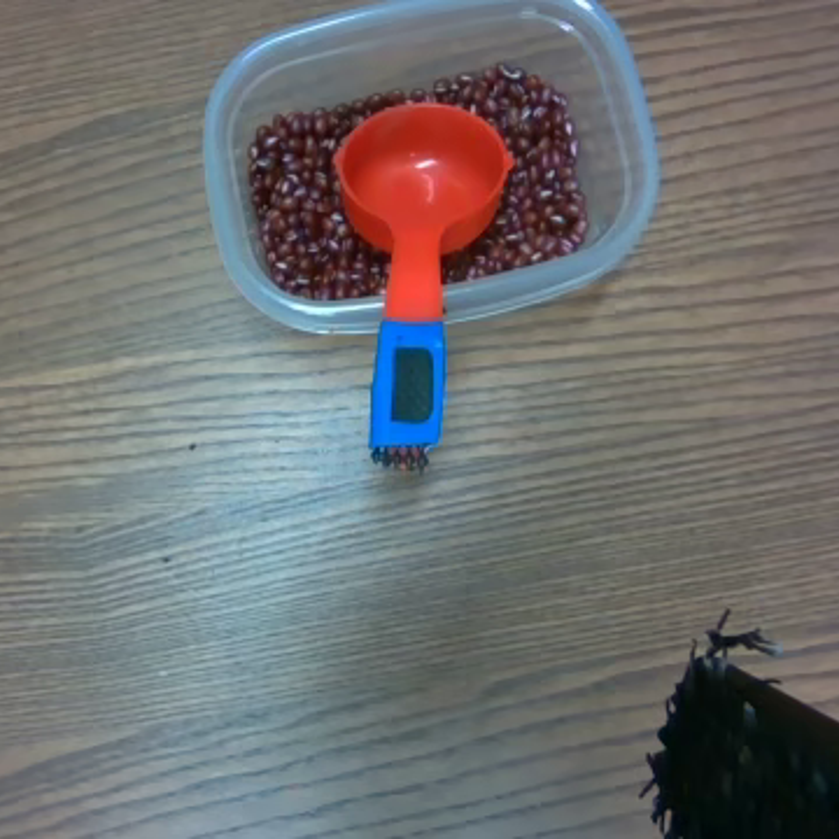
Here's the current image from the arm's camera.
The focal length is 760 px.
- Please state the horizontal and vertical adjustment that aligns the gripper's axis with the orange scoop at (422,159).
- 45 millimetres to the right; 37 millimetres up
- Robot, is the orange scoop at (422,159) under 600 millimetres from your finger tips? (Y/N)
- Y
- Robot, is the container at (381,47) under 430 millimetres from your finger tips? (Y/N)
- Y
